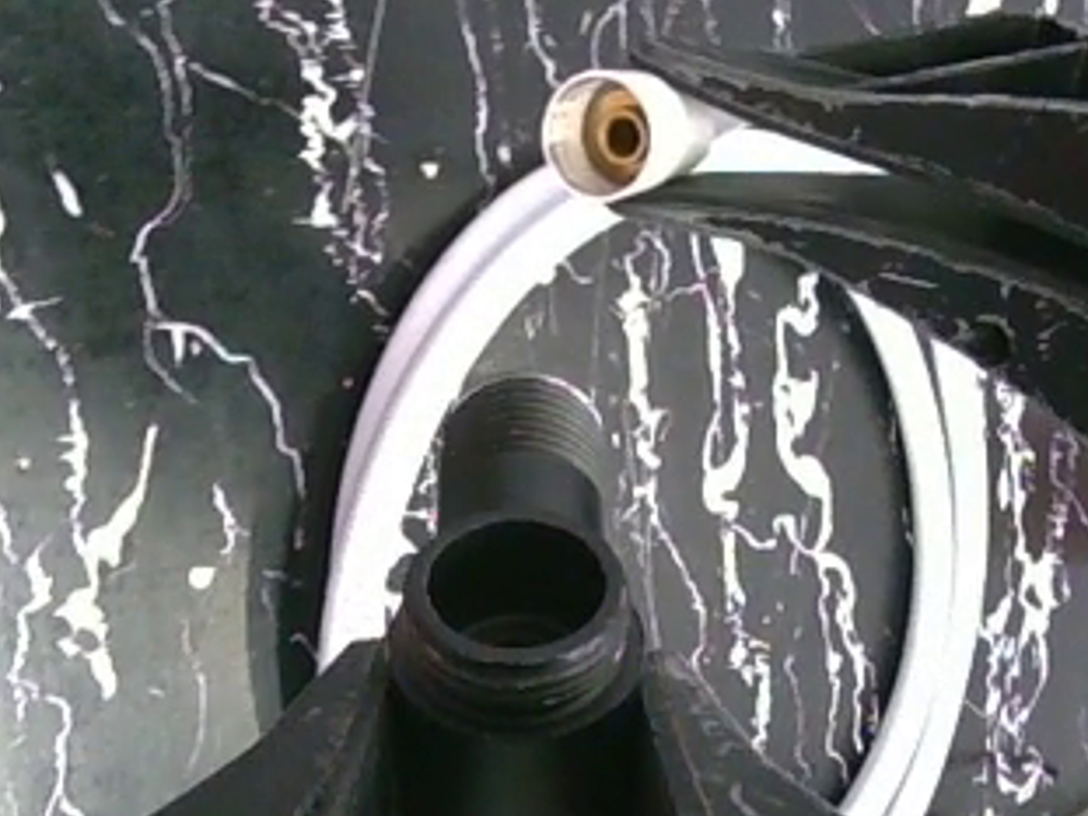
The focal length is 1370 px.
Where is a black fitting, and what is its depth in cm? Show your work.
Location: (481, 737)
Edges: (397, 714), (638, 714)
Span in the image = 638 - 397 = 241 px
Real span ≈ 2.2 cm
Depth = focal length × real span / span in the image = 1370 × 2.2 / 241 = 12.5 cm
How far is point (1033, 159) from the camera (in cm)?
20.9
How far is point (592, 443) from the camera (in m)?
0.165
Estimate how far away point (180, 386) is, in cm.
32.9
